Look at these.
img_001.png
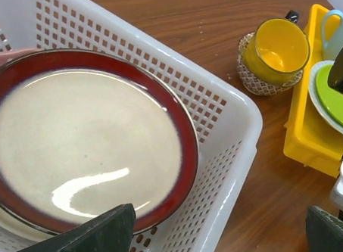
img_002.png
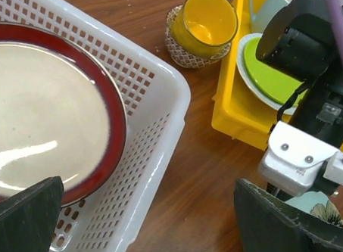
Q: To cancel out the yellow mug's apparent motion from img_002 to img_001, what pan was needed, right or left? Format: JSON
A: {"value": "right"}
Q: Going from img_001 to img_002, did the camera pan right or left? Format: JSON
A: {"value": "right"}
